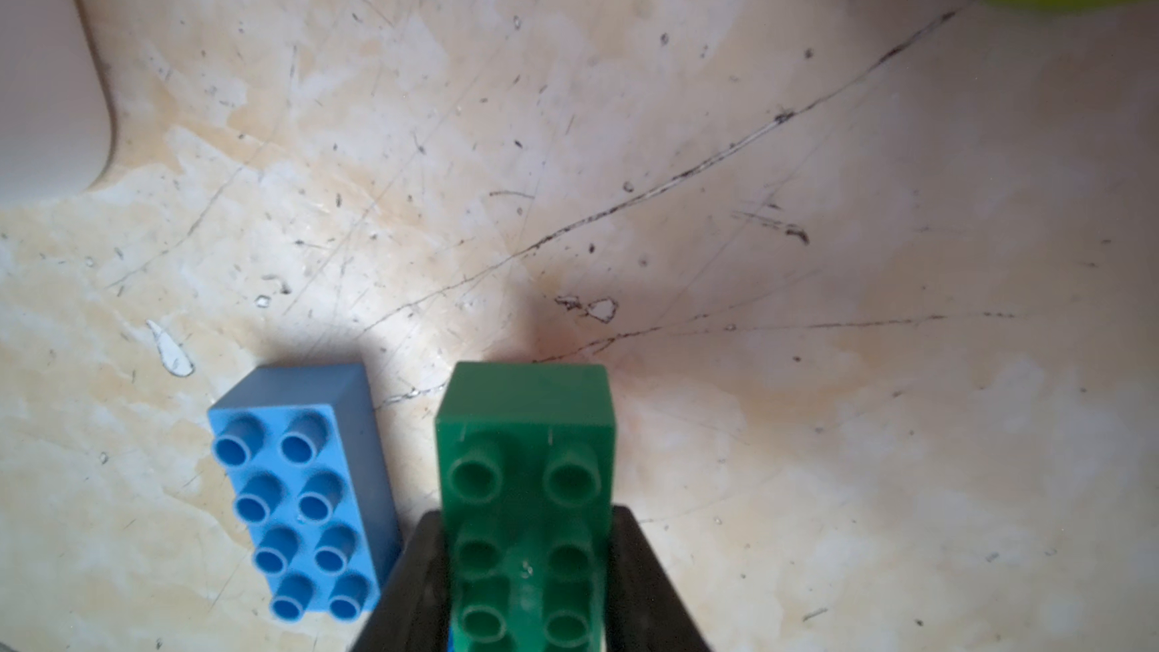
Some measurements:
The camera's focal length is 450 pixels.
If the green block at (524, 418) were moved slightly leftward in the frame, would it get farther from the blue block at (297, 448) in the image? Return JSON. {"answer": "no"}
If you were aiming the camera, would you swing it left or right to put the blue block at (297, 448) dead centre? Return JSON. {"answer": "left"}
